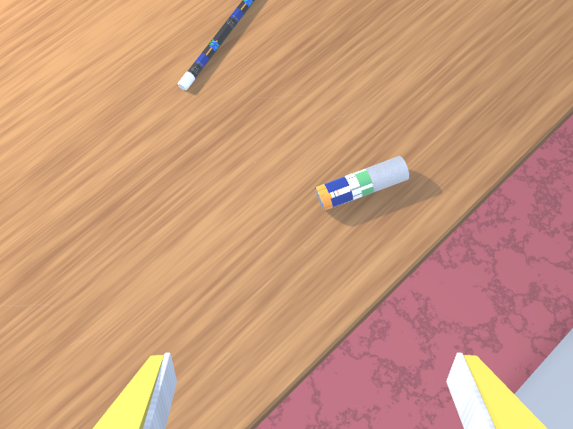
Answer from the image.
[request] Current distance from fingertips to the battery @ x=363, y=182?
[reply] From the end effector fingertips to the battery @ x=363, y=182 it is 6.9 inches.
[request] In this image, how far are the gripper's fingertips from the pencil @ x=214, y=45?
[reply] From the end effector fingertips to the pencil @ x=214, y=45 it is 12.7 inches.
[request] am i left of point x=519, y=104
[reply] Yes.
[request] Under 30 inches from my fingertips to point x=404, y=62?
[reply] Yes.
